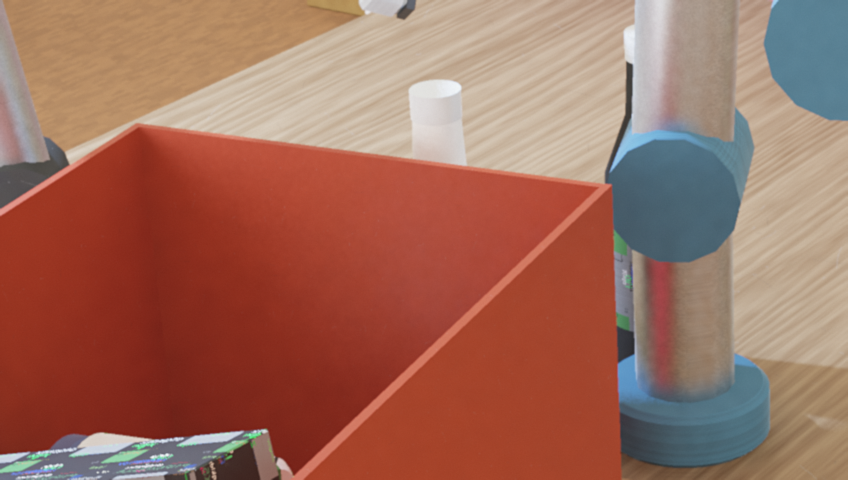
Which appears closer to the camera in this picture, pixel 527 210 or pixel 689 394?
pixel 527 210

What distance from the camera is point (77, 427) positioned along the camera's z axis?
1.396 m

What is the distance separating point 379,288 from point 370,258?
1.9 cm

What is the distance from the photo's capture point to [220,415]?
1471 mm

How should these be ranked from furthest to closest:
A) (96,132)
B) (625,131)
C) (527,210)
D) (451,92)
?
(96,132) > (625,131) > (451,92) > (527,210)

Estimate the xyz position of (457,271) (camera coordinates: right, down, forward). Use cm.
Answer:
(1.9, 1.8, 135.0)

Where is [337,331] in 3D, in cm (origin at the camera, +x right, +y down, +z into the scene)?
(-5.0, 5.3, 140.5)

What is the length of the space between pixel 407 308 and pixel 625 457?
0.609 ft

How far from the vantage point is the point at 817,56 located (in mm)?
1132

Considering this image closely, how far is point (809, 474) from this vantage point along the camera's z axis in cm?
143.6

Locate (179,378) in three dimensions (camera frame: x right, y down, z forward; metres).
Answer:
(-0.148, 0.084, 1.475)

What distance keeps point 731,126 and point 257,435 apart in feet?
1.405

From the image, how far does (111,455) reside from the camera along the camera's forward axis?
3.668 feet

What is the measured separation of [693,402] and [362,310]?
214 mm

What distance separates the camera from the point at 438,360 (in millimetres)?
1123

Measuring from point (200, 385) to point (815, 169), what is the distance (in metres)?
0.604

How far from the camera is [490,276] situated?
52.81 inches

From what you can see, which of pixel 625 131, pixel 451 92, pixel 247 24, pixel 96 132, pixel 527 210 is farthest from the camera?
pixel 247 24

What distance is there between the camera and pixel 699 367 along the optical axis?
1.445 m

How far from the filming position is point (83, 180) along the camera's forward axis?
1368 millimetres

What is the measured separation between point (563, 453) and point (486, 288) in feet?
0.381

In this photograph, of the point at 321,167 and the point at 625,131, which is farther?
the point at 625,131

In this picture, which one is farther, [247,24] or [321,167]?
[247,24]
